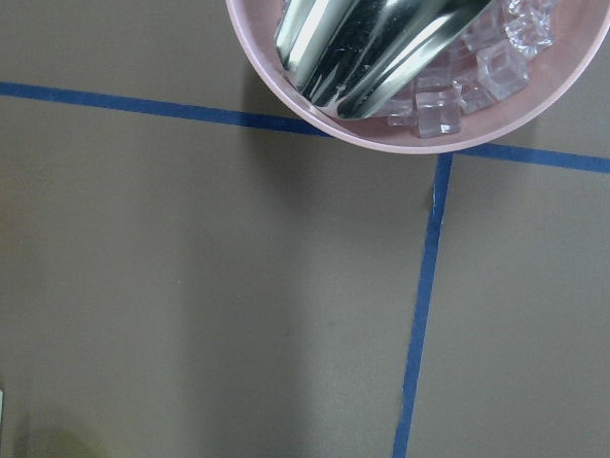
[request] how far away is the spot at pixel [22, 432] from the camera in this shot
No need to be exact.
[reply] 0.38 m
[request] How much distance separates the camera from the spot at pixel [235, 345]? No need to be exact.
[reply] 0.36 m
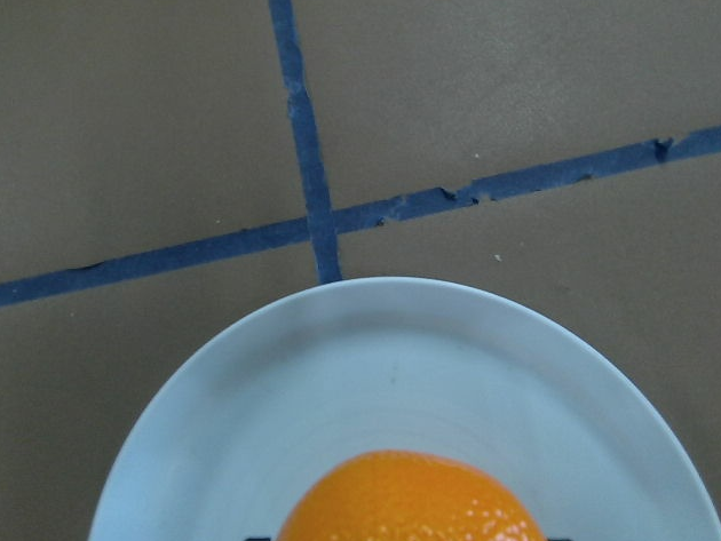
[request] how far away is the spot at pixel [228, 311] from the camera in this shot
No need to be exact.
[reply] 0.20 m
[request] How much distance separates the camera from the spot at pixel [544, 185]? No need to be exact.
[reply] 0.19 m
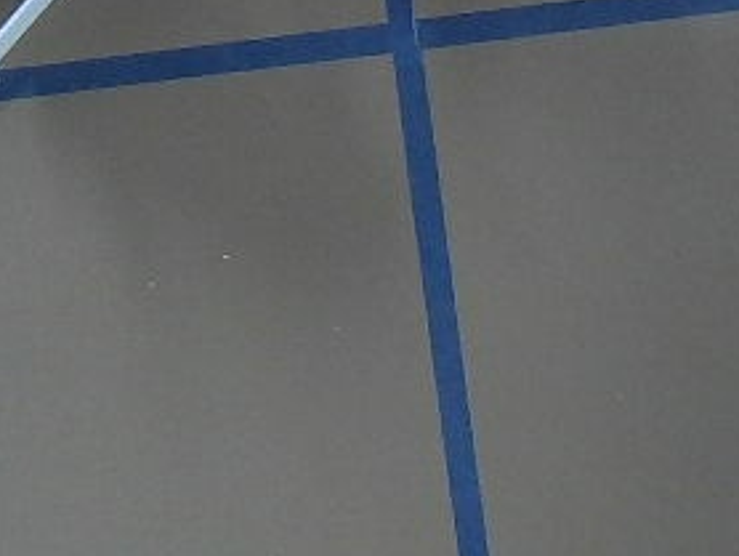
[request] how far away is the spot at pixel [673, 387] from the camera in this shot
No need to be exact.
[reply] 0.40 m
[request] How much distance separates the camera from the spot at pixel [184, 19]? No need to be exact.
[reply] 0.40 m
